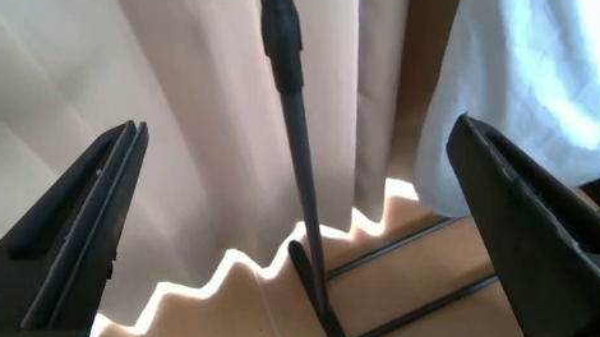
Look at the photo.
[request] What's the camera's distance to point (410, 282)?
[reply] around 109.1 cm
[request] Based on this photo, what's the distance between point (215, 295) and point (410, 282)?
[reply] around 50.1 cm
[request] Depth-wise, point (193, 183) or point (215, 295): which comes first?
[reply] point (193, 183)
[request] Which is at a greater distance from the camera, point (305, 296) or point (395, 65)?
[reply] point (305, 296)
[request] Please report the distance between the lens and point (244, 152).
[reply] around 70.2 cm
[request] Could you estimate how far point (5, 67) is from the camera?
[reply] around 44.0 cm
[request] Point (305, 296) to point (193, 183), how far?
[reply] around 46.5 cm
